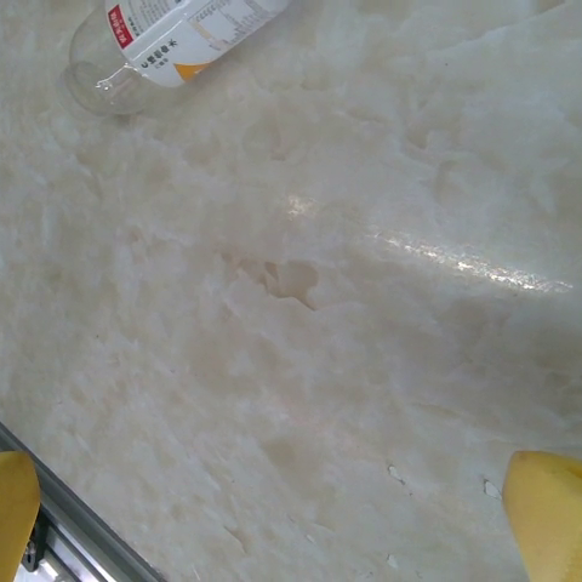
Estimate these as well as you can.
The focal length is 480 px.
How far does the hand need to go straight ahead to be even with the white label at column 169, row 39? [cm] Number only.
24.1
lateral/vertical alignment correction for the white label at column 169, row 39
[cm]
left: 5.6, up: 8.7
